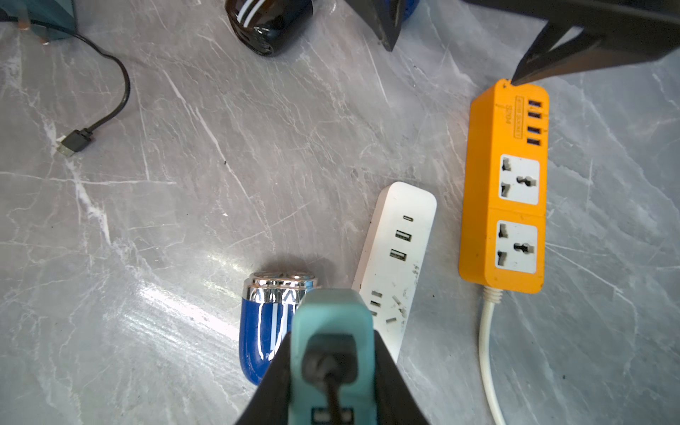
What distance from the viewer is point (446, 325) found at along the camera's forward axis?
201 mm

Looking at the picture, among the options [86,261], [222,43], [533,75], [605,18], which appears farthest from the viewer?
[222,43]

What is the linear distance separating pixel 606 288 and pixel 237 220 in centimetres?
33.6

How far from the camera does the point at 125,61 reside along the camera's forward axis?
0.197 metres

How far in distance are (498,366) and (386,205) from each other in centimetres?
16.3

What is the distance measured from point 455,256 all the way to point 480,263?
27 millimetres

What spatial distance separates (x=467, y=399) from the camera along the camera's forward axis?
0.197 meters

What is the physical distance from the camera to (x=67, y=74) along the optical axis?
7.56 inches

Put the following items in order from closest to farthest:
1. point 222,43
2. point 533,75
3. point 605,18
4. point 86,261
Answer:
1. point 605,18
2. point 533,75
3. point 86,261
4. point 222,43

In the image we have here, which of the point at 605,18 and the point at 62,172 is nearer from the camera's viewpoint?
the point at 605,18

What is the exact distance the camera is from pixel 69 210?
0.182m

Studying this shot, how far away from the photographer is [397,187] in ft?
0.601

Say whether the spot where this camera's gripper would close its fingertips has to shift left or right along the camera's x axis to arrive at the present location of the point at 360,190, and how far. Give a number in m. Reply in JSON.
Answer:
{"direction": "right", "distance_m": 0.024}

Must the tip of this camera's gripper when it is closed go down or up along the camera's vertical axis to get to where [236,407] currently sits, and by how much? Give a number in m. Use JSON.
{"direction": "down", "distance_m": 0.090}

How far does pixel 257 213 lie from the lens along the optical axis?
195 millimetres

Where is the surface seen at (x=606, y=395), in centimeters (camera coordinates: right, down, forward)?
(24.0, 15.3, 20.9)

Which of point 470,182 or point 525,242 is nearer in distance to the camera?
point 525,242

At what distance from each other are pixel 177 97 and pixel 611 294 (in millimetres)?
419

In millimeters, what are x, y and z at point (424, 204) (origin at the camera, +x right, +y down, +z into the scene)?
(71, -2, 183)

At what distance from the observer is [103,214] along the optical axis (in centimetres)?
18.4

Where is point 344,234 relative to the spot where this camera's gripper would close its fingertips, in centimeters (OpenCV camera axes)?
(0.9, -2.9, 10.5)

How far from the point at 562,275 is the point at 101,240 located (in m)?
0.389

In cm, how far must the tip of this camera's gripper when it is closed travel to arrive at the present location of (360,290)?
8.0

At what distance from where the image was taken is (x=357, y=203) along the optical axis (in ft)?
0.671

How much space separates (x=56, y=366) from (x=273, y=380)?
0.215 meters

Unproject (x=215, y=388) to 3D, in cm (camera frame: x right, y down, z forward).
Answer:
(-8.8, 12.7, 18.0)
